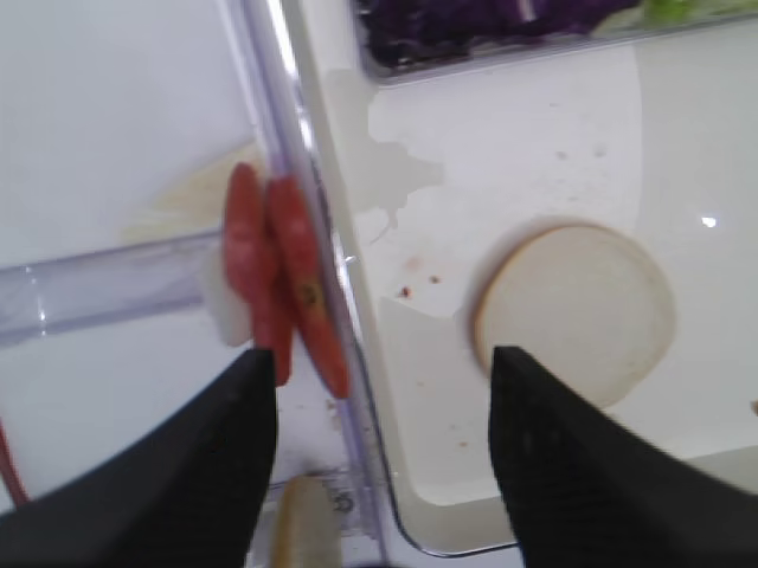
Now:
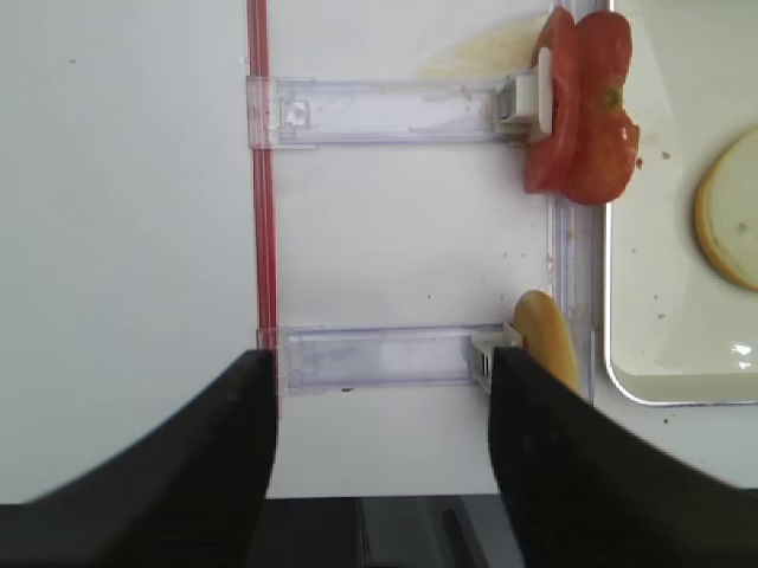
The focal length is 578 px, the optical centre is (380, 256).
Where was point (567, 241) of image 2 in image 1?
hidden
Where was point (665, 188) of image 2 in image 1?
[441, 314]
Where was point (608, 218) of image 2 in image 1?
[373, 370]
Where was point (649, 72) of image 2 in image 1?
[397, 189]
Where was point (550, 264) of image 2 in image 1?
[332, 411]
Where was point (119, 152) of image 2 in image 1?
out of view
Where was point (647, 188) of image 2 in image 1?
[420, 317]
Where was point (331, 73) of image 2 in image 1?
[5, 257]
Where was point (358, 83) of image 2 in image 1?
[43, 261]
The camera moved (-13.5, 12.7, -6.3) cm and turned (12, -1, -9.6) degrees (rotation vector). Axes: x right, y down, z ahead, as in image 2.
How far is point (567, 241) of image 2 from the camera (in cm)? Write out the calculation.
Same point in image 1: hidden, so can't triangulate
Estimated depth ≈ 32.9 cm
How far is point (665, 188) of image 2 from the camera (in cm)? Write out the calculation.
Same point in image 1: (441, 314)
Lens distortion: small
Corrected for the turn = (441, 314) rotated by (-12, 1, 9.6) degrees = (433, 451)
Disparity in y = 451 − 188 = 263 px
Pixels from centre = 451 − 256 = 195 px
Depth = (focal length × move down − pixels from centre × move ahead) ÷ disparity = (578 × 12.7 − 195 × (-6.3)) ÷ 263 = (7340.6 − (-1228.5)) ÷ 263 = 8569.1 ÷ 263 = 32.6 cm
